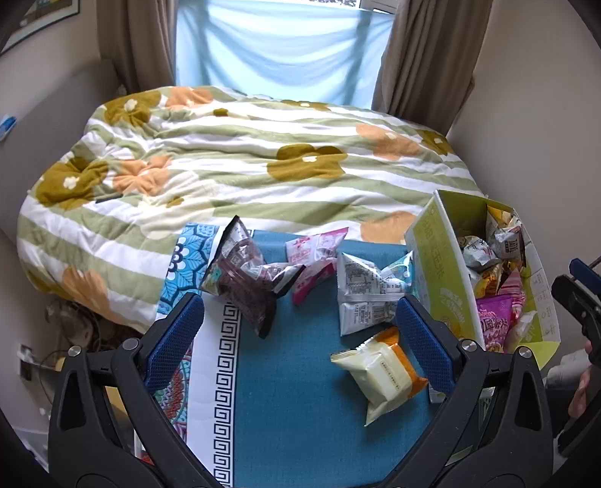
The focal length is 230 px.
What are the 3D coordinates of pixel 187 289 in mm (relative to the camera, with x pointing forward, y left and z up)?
(314, 166, -69)

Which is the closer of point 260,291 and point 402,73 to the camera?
point 260,291

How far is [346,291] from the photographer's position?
30.6 centimetres

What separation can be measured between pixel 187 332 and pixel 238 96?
1.226 metres

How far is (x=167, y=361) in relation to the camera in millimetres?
72

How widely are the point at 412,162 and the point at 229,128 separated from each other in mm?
738

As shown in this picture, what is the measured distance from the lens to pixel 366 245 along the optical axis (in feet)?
1.349

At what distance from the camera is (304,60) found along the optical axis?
1.030m

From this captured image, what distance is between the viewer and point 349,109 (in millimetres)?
1050

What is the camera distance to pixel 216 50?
36.70 inches

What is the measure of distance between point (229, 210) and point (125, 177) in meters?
0.454

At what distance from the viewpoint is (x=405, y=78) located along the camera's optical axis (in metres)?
0.936

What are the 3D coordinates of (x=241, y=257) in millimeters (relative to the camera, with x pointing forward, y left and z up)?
(268, 69, -16)

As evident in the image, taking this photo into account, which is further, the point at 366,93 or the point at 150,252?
the point at 366,93

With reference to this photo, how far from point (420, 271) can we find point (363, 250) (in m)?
0.106

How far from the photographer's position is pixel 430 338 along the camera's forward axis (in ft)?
0.254

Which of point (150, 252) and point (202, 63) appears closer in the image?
point (150, 252)

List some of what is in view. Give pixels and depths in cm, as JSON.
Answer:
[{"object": "dark pack", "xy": [250, 280], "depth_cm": 26.1}, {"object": "cream-and-orange pack", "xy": [381, 371], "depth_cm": 22.9}, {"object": "bed", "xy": [225, 168], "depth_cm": 71.3}, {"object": "pink pack", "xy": [313, 259], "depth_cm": 30.5}, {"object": "white-and-blue pack", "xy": [371, 292], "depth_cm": 28.3}, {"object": "desk", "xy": [301, 415], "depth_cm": 23.9}]
